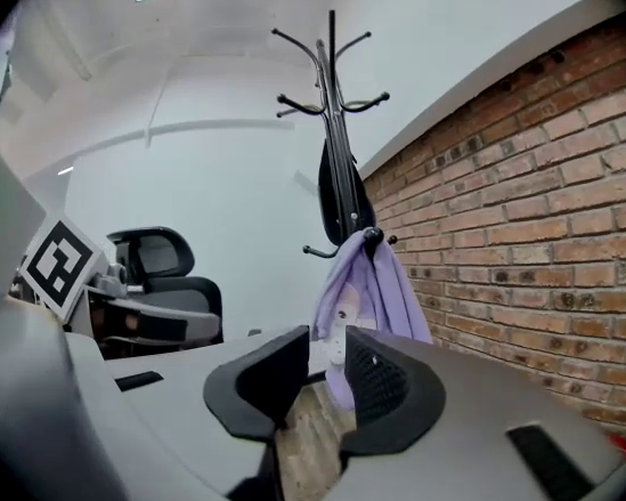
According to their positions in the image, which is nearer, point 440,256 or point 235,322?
point 440,256

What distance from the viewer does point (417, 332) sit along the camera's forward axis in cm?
19.0

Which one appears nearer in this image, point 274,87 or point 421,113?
point 421,113

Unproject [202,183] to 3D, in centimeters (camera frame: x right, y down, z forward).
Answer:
(-78.8, -46.7, 105.8)

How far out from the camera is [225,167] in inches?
43.46

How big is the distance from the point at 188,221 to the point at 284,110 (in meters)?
1.166

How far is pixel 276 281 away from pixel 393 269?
102.8 cm

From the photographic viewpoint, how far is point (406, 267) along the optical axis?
0.709 metres

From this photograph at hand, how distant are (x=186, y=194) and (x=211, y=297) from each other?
3.143ft

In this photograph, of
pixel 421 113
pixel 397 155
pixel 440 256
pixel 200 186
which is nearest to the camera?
pixel 421 113

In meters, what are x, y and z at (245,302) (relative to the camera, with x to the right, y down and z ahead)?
(-0.453, 0.354, 1.102)

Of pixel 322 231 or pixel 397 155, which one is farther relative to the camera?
pixel 322 231

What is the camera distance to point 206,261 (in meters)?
1.053

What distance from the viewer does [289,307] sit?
3.823 ft

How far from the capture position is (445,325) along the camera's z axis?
51.4 cm

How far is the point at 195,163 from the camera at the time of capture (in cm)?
104.6

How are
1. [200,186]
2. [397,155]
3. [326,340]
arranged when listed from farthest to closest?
[200,186], [397,155], [326,340]

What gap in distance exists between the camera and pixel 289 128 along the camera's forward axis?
1.234 m

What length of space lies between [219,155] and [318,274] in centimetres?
114.9

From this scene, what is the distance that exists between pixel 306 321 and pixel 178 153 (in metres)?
1.570

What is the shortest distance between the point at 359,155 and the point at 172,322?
0.864m

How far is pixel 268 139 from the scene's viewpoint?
46.97 inches

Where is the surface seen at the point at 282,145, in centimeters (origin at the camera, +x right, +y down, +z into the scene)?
(-25.2, -82.7, 121.9)
